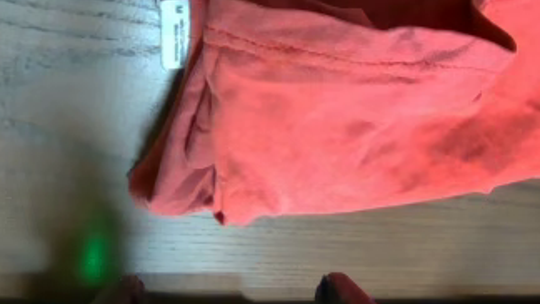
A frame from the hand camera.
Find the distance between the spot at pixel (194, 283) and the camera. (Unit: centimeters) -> 33.4
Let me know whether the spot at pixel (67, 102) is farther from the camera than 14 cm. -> Yes.
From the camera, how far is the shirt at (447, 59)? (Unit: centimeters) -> 18.0
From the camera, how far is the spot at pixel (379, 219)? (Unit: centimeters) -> 31.8
